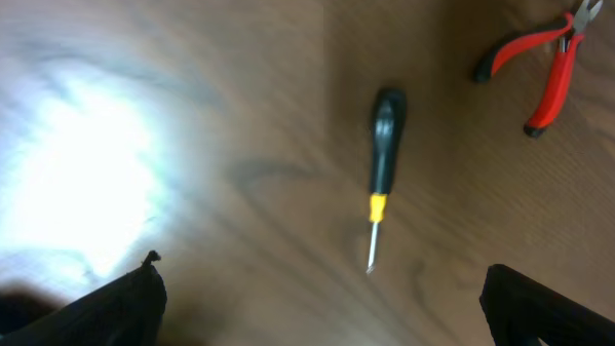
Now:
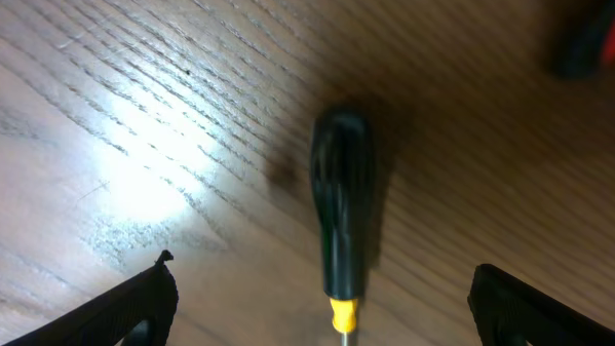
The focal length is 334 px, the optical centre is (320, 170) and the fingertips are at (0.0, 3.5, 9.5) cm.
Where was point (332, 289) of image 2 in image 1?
[376, 186]
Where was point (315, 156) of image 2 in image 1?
[377, 113]
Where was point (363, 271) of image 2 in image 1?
[392, 178]
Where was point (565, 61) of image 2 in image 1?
[477, 75]
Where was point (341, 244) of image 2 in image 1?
[385, 160]
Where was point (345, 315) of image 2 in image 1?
[379, 208]
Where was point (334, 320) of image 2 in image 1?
[372, 212]
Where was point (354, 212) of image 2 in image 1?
[392, 140]
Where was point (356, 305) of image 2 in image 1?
[385, 202]
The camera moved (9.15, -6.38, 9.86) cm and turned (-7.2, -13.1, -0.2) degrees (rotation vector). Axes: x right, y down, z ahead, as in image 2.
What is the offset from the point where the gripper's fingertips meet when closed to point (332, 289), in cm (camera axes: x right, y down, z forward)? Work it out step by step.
In image 1: (376, 186)
Lens distortion: small
With the camera's turn undone = (376, 186) rotated by (7.2, 13.1, 0.2) degrees = (459, 144)
Parallax in y = 144 − 289 = -145 px
Pixels from centre = 144 − 170 = -26 px
Depth = (focal length × move down − pixels from centre × move ahead) / parallax = (334 × (-6.38) − (-26) × 9.86) / (-145) = (-2130.92 − (-256.36)) / (-145) = -1874.56 / (-145) = 12.9 cm
Right of the camera = (x − centre x) × depth / focal length = (332 − 320) × 12.9 / 334 = 0.5 cm
Down from the camera = (y − centre y) × depth / focal length = (289 − 170) × 12.9 / 334 = 4.6 cm
From the fingertips = (right, down, depth) − fingertips = (0.5, 4.6, 12.9) − (0.0, 3.5, 9.5) = (0.5, 1.1, 3.4) cm
Between the fingers? no
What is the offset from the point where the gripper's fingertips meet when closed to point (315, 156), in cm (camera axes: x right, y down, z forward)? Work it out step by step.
In image 1: (377, 113)
Lens distortion: small
With the camera's turn undone = (377, 113) rotated by (7.2, 13.1, 0.2) degrees = (464, 63)
Parallax in x = 464 − 315 = 149 px
Pixels from centre = 464 − 320 = 144 px
Depth = (focal length × move right − pixels from centre × move ahead) / parallax = (334 × 9.15 − 144 × 9.86) / 149 = (3056.1 − 1419.84) / 149 = 1636.26 / 149 = 11.0 cm
Right of the camera = (x − centre x) × depth / focal length = (315 − 320) × 11.0 / 334 = -0.2 cm
Down from the camera = (y − centre y) × depth / focal length = (156 − 170) × 11.0 / 334 = -0.5 cm
From the fingertips = (right, down, depth) − fingertips = (-0.2, -0.5, 11.0) − (0.0, 3.5, 9.5) = (-0.2, -4.0, 1.5) cm
Between the fingers? no
